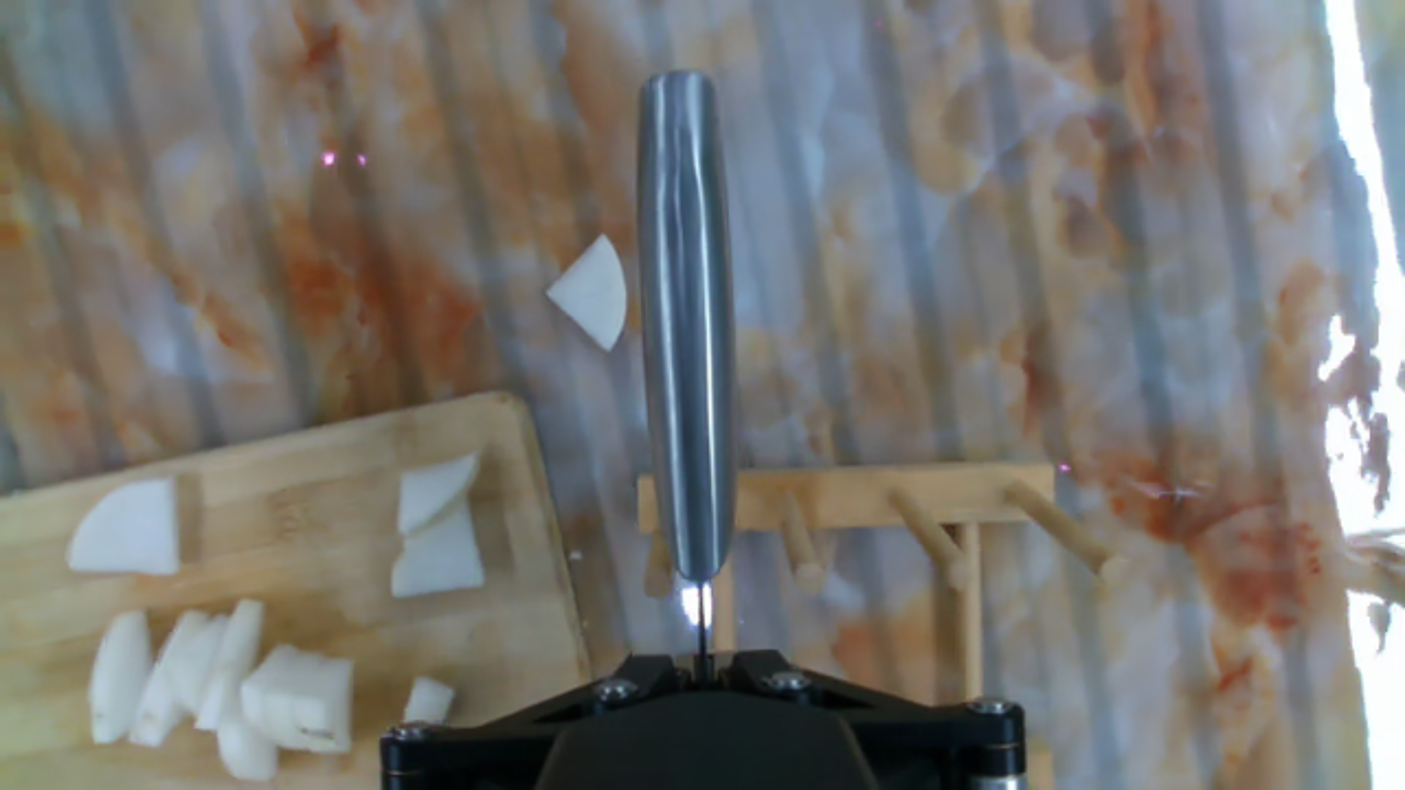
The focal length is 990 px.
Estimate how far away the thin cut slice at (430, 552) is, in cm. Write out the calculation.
Physical span ≈ 2.9 cm
Edge pixels: (399, 560), (476, 542)
Span in the image = √((476 - 399)² + (560 - 542)²) = 79 px
Depth = focal length · physical span / span in the image = 990 · 2.9 / 79 = 36.3 cm
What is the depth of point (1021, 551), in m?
0.393
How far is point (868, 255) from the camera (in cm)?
37.7
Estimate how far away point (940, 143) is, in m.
0.372
